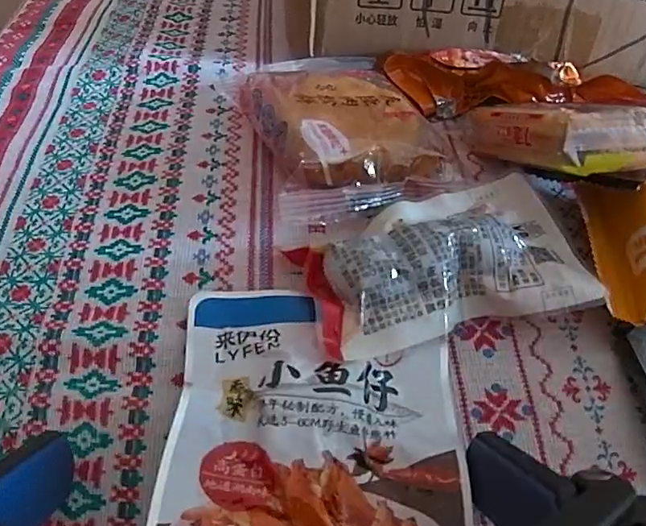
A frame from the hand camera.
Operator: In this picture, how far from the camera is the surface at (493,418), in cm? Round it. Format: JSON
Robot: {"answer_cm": 16}
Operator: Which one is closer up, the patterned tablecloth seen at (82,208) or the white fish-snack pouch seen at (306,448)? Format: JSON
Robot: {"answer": "white fish-snack pouch"}
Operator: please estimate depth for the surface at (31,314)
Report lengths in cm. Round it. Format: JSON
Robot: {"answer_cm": 17}
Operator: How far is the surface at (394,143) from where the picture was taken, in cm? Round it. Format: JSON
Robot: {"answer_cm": 21}
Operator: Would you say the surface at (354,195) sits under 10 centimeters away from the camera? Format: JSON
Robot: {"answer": false}
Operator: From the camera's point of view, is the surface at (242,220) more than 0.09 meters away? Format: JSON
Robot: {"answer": true}
